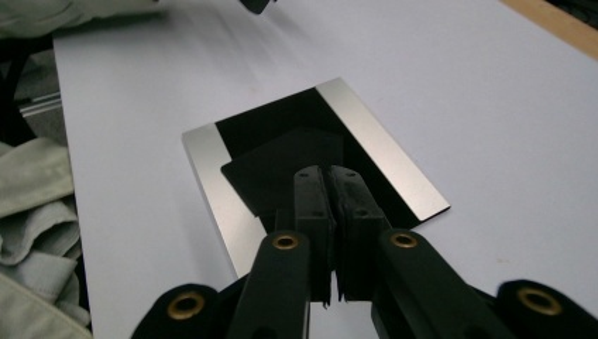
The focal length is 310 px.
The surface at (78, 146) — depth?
26.0 centimeters.

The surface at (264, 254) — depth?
6.6 centimeters.

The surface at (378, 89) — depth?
30.0 centimeters.

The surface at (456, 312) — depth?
5.0 centimeters.

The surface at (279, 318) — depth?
4.9 centimeters.

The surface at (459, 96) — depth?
29.5 centimeters.

